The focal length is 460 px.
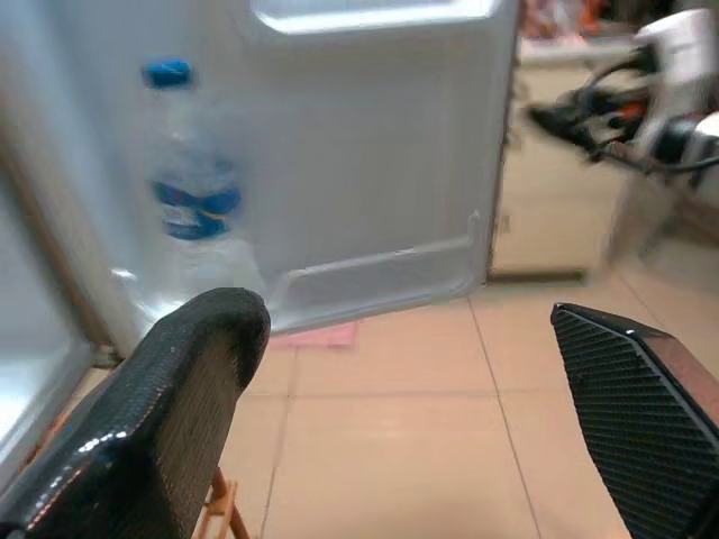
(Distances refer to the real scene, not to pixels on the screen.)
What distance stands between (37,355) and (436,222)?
38.9 centimetres

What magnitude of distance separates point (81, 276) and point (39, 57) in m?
0.17

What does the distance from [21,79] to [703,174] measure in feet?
1.51

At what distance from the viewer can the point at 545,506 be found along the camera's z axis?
891 mm

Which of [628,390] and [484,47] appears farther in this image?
[484,47]

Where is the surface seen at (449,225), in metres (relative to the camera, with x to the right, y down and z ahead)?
(0.073, -0.038, 0.391)

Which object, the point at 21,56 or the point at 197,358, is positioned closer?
the point at 197,358

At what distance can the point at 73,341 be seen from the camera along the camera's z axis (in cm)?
44.2

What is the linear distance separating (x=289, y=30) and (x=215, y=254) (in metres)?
0.17

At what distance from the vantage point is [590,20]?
47.41 inches

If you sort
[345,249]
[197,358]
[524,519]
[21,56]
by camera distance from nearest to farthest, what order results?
[197,358] < [21,56] < [345,249] < [524,519]

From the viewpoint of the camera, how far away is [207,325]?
0.251ft

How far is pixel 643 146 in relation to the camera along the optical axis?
363 millimetres

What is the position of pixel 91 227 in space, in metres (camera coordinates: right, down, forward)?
(-0.199, -0.031, 0.335)

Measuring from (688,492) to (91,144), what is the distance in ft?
1.17

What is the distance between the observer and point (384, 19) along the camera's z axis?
0.28 meters

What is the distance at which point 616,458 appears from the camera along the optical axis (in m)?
0.08

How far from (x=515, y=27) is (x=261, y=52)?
16.9 centimetres

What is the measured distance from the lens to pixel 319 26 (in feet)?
0.91

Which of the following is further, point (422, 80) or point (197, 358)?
point (422, 80)

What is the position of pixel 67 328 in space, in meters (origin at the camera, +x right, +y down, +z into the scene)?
(-0.280, 0.056, 0.435)

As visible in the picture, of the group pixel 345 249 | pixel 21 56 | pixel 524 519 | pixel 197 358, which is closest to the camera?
pixel 197 358

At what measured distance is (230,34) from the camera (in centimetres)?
27.2
